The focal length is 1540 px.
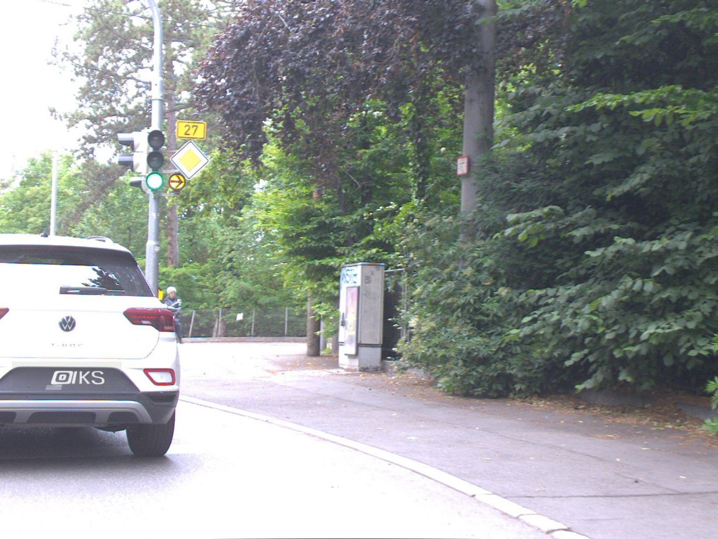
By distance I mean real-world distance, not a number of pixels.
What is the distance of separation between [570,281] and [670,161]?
275 cm

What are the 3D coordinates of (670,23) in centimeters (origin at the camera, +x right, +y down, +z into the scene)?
(268, -210, 1323)

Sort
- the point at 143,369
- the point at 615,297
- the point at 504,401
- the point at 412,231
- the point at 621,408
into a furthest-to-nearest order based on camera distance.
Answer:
the point at 412,231 → the point at 504,401 → the point at 621,408 → the point at 615,297 → the point at 143,369

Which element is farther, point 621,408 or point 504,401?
point 504,401

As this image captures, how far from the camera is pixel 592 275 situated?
561 inches

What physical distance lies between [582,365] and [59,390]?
6.06 meters

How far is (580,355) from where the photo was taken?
1433cm

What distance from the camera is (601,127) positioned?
14496mm

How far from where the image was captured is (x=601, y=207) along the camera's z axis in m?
14.2

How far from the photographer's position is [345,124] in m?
18.0

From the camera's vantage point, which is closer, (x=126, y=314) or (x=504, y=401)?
(x=126, y=314)

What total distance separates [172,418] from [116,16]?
47.7 m

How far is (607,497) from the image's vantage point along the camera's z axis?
9.45 metres

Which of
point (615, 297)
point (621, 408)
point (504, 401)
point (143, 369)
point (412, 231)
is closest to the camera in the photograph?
point (143, 369)

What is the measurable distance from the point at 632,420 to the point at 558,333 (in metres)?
1.07

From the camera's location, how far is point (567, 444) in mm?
12108

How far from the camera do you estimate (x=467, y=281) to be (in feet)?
54.1

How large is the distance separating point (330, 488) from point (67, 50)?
48.3m

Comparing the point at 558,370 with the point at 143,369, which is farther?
the point at 558,370

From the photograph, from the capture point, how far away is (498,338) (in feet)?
51.3

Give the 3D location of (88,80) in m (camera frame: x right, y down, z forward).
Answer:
(-10.01, -6.93, 56.70)

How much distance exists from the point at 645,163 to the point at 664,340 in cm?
181

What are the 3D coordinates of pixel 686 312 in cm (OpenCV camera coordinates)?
(276, 36, 1299)
